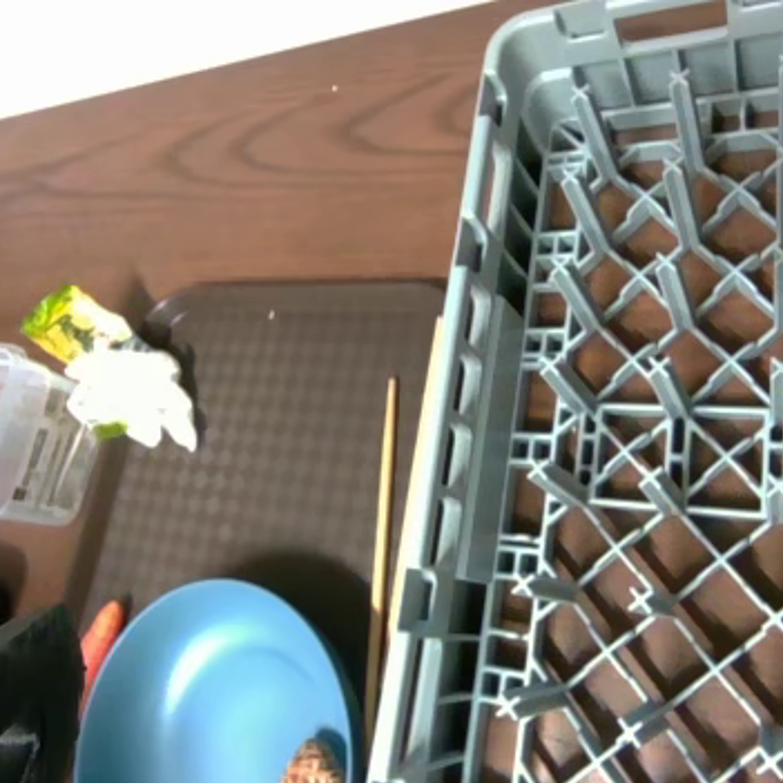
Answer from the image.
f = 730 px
Shift needed to aim at the blue plate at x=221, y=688, excluding any forward motion? (Unit: cm)

Left by 15 centimeters / down by 30 centimeters.

Quick check: fingertips to the blue plate, along the approach axis, how far? (Unit: cm)

28 centimeters.

